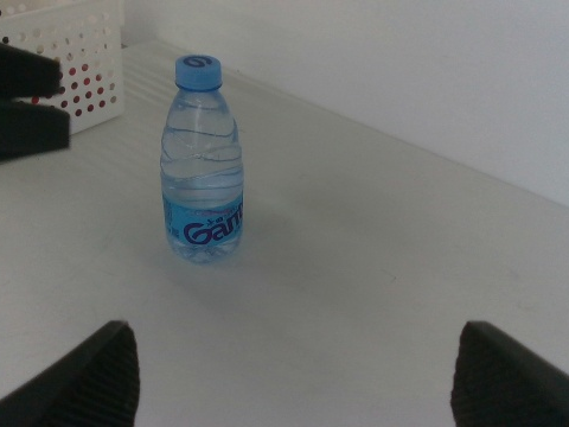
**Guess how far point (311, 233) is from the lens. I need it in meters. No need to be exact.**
0.49 metres

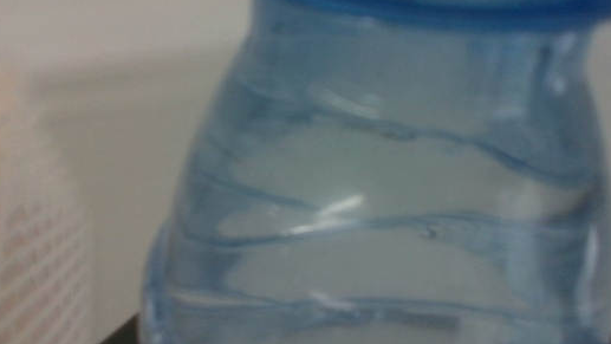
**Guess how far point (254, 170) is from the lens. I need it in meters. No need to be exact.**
0.27 metres

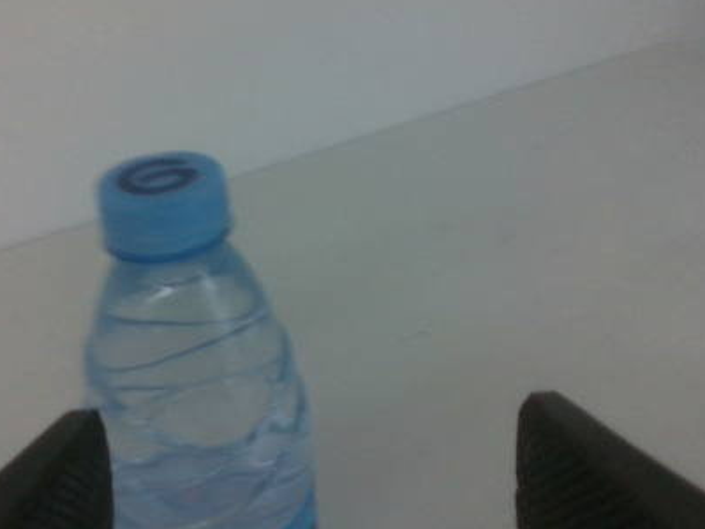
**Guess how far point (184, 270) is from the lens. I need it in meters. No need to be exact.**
0.20 metres

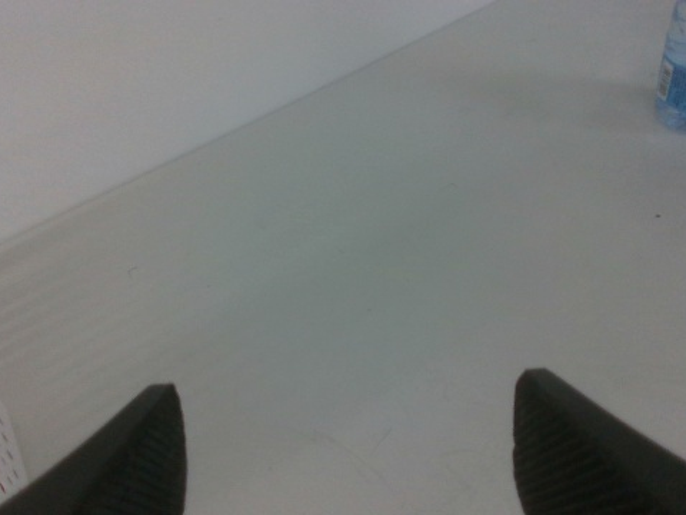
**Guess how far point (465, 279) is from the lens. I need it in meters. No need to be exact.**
0.47 metres

